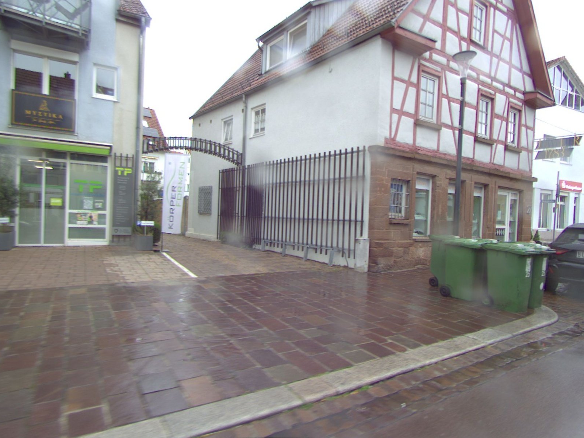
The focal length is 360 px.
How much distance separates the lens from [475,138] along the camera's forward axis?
11.8 metres

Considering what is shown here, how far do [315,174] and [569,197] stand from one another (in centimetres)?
2538

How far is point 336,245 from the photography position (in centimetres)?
983

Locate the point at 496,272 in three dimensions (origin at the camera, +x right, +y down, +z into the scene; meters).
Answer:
(3.40, 0.85, 6.18)

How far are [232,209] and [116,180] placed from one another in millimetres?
4470

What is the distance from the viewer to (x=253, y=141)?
13175mm

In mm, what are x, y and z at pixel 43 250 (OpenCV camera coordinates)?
(-6620, 821, 9240)

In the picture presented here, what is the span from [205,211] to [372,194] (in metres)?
8.97

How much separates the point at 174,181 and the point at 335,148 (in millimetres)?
4855

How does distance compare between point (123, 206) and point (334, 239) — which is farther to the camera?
point (123, 206)

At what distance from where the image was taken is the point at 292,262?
964 centimetres

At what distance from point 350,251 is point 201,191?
30.3ft

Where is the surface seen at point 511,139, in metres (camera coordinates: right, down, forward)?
(7.92, -2.75, 13.47)

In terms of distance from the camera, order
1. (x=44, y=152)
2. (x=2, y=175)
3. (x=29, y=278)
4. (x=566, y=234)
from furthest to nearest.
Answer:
(x=44, y=152) → (x=2, y=175) → (x=566, y=234) → (x=29, y=278)

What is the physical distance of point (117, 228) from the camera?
1142 centimetres

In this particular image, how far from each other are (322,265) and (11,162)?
9.39 meters

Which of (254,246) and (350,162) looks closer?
(350,162)

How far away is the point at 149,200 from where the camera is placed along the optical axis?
1101cm

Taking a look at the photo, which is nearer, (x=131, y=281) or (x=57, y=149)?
(x=131, y=281)

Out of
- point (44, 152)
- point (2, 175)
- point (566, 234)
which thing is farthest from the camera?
point (44, 152)

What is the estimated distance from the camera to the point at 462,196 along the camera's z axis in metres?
11.5

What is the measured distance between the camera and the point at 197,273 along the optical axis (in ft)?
25.2

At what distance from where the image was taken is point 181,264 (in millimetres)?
8613
